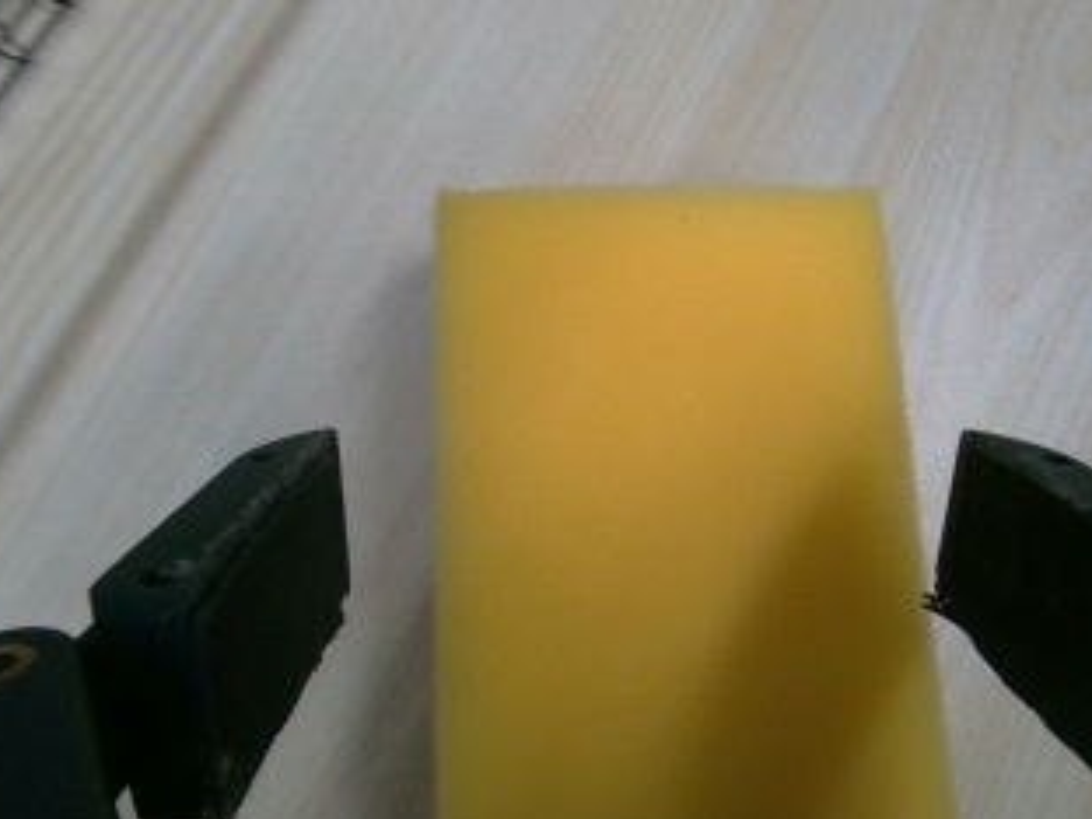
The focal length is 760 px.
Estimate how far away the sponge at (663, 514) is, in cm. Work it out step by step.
Actual size ≈ 6.6 cm
Endpoints: (439, 514), (911, 514)
Size in the image = 911 - 439 = 472 px
Depth = focal length × actual size / size in the image = 760 × 6.6 / 472 = 10.6 cm
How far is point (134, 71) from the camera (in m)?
0.145
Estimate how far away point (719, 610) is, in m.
0.105
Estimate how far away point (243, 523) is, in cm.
7.3
